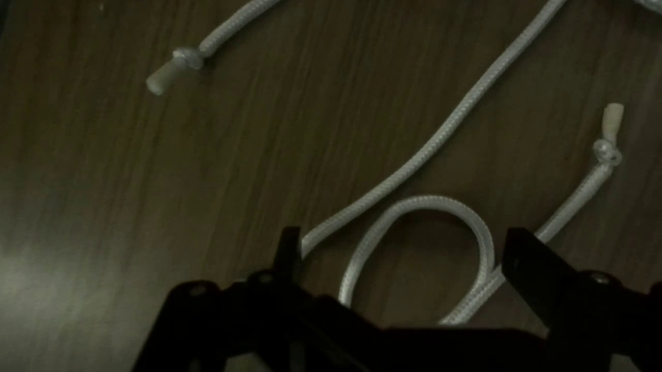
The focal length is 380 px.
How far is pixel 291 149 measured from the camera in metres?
0.18

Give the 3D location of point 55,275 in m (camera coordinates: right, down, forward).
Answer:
(-0.133, 0.042, 0.183)

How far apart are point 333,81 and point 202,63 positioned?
0.06m

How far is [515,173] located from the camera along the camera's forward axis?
0.590 ft

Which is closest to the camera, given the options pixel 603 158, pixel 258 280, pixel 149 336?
pixel 149 336

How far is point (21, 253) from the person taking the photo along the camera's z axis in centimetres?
18.2

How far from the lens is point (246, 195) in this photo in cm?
18.1

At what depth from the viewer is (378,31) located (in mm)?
177

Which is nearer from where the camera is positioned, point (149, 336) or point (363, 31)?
point (149, 336)

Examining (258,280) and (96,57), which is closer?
(258,280)

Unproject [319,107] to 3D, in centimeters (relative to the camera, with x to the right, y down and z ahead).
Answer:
(-0.6, -3.8, 17.9)

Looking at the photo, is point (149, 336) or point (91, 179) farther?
point (91, 179)

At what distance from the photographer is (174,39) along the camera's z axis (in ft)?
0.58

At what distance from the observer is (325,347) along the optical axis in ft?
0.27

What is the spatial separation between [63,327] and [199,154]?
0.11 metres

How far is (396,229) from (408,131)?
0.05 metres

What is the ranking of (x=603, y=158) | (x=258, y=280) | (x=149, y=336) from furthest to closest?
(x=603, y=158), (x=258, y=280), (x=149, y=336)

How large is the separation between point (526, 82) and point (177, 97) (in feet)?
0.54

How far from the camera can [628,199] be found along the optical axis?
7.10 inches

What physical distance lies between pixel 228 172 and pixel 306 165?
37 millimetres

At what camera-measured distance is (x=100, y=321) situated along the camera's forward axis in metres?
0.18

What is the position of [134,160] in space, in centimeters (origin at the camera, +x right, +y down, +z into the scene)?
(-9.4, -1.3, 18.0)

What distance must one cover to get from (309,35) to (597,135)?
0.14 metres
